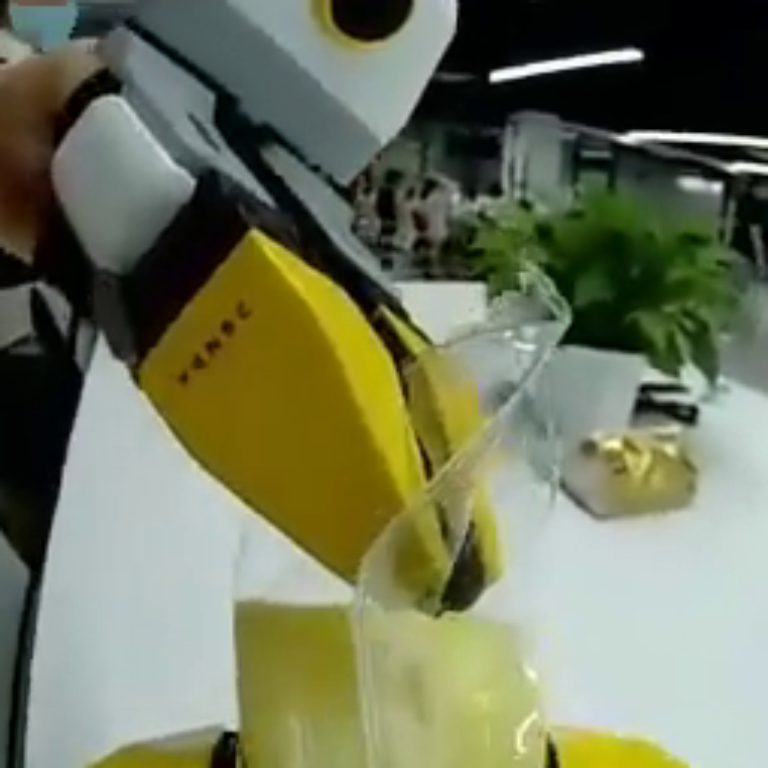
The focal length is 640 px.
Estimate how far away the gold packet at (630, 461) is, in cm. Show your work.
Actual size ~ 8.9 cm
Opposite edges: (630, 430), (630, 515)
Size in pixels = 515 - 430 = 85 px
Depth = focal length * actual size / size in pixels = 640 * 8.9 / 85 = 67.0 cm
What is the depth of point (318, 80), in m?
0.134
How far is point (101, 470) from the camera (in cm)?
68.4
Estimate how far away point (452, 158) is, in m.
5.360
